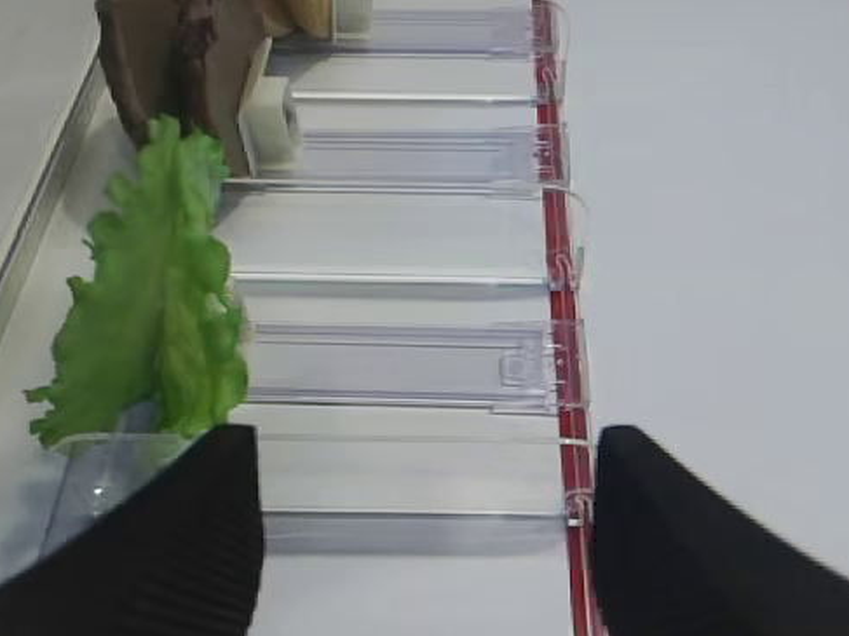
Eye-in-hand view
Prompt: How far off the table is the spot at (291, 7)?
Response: 3.0 cm

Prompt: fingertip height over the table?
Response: 17.6 cm

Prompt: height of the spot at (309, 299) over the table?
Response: 0.0 cm

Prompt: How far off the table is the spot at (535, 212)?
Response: 0.0 cm

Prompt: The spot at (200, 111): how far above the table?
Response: 6.5 cm

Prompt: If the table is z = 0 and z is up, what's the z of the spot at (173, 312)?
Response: 7.2 cm

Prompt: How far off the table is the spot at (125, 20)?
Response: 8.8 cm

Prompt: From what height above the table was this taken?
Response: 28.9 cm

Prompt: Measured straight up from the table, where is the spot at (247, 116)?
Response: 4.3 cm

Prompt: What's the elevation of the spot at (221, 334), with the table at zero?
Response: 9.0 cm

